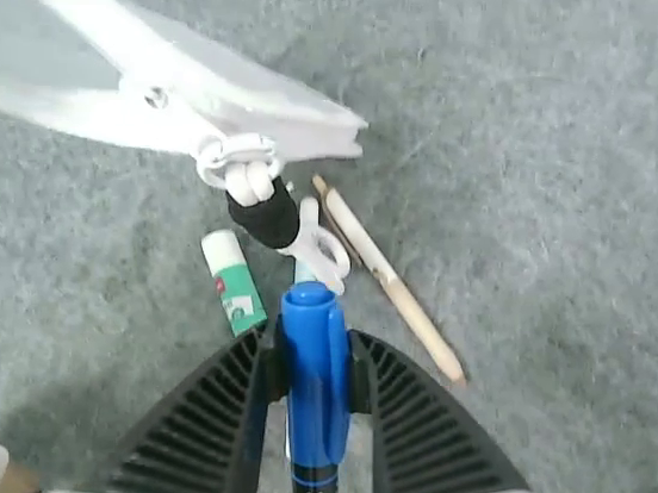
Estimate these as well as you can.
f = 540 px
Estimate the camera's range to the blue marker at [315, 378]. Measure in centimetres. Reply in plain English.
Answer: The z-distance from the camera to the blue marker at [315, 378] is 12.1 centimetres.
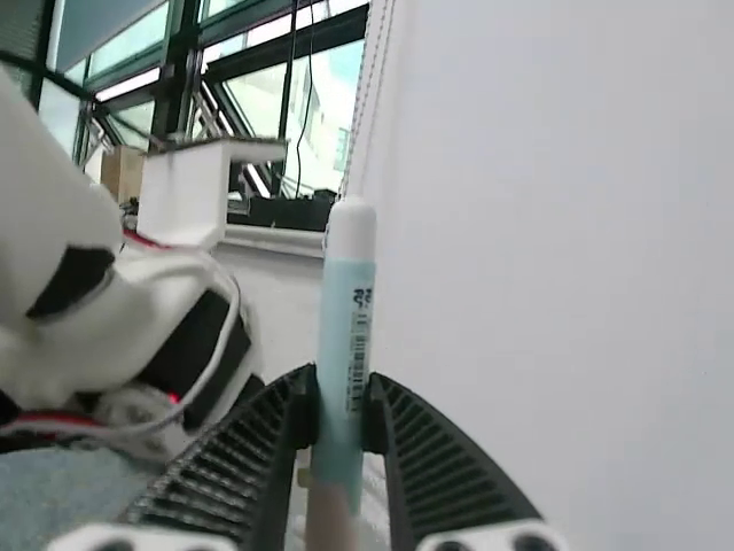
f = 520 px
Estimate the camera's range to the pen at [345, 323]. Measure in centimetres. Reply in plain English.
Answer: The z-distance from the camera to the pen at [345, 323] is 11.3 centimetres.
